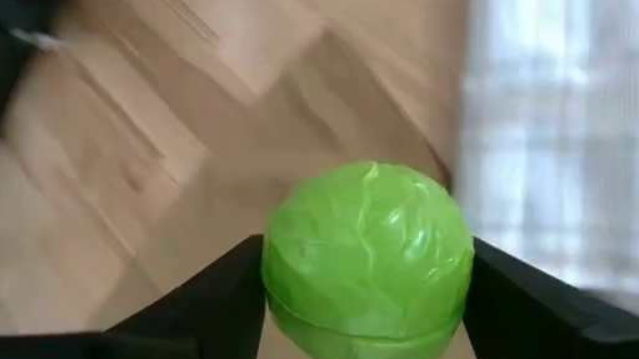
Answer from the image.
(1) The spot at pixel (325, 19) vs the spot at pixel (363, 314), which is nearer the lens?
Solution: the spot at pixel (363, 314)
(2) Which is nearer to us in this shot, the spot at pixel (415, 269) or the spot at pixel (61, 36)?
Solution: the spot at pixel (415, 269)
(3) Distance of the spot at pixel (279, 338) from the lens, in mm?
Solution: 276 mm
(4) is the camera less than 160 mm away from the spot at pixel (63, 114)
Answer yes or no.
Solution: no
